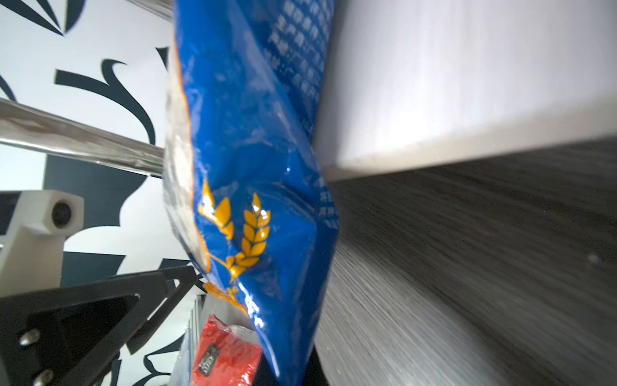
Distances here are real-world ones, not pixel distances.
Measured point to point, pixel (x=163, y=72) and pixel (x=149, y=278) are 0.361 m apart.
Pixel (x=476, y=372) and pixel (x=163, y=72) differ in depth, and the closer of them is pixel (x=476, y=372).
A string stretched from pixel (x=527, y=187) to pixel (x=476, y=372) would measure 0.070 m.
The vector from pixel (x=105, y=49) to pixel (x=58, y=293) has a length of 0.369 m.
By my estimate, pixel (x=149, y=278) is 0.134 m from the camera.
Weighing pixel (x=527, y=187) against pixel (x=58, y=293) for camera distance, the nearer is pixel (x=527, y=187).
